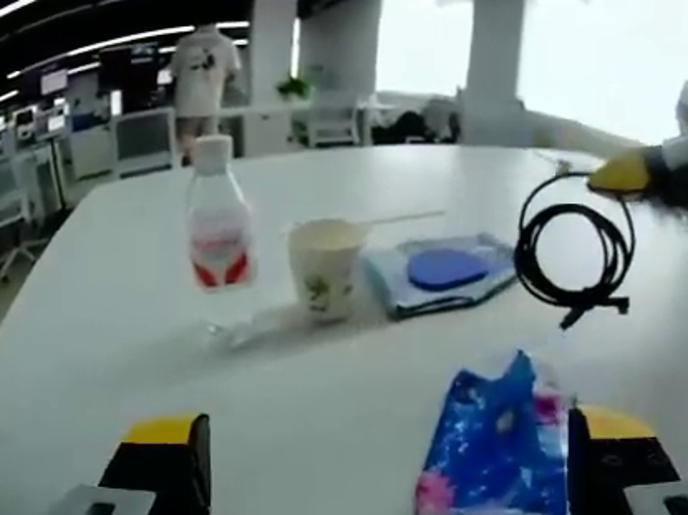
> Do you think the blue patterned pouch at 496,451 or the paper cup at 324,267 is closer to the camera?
The blue patterned pouch
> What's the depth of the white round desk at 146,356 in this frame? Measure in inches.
10.4 in
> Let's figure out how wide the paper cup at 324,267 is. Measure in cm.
6.4 cm
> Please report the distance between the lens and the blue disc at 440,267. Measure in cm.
41.6 cm
